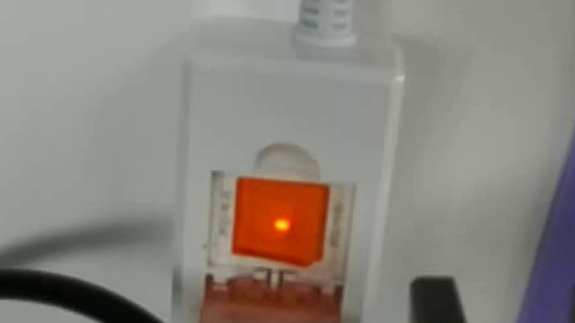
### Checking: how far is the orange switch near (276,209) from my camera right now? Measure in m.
0.226 m.

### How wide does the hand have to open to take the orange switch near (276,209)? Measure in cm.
2.1 cm.

